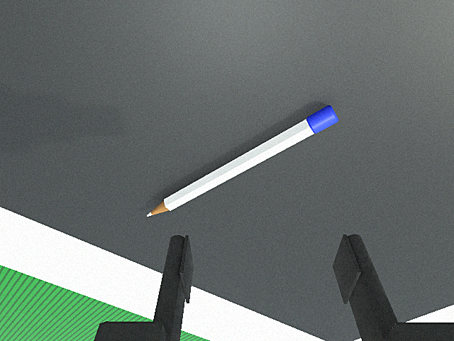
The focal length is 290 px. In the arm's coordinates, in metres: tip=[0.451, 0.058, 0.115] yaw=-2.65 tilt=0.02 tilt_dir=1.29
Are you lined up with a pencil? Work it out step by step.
Pencil: at (251, 158)
Going straight down, the gripper lands at: (253, 125)
Offset right in the image ≈ -0.001 m
Offset up in the image ≈ -0.017 m
Image right, in the arm's axes = (cos(yaw), sin(yaw)) = (cos(-2.65), sin(-2.65)) = (-0.882, -0.472)
Image up, in the arm's axes = (-sin(yaw), cos(yaw)) = (0.472, -0.882)
Move = offset right · image right + offset up · image up = -0.001 · (-0.882, -0.472) + (-0.017) · (0.472, -0.882) = (-0.007, 0.015) m
New position = tip + move = (0.451, 0.058) + (-0.007, 0.015) = (0.444, 0.073) m
Length of the move = √((-0.007)² + 0.015²) = 0.017 m
Lined up (within 0.02 m)? 0.017 < 0.02, so yes
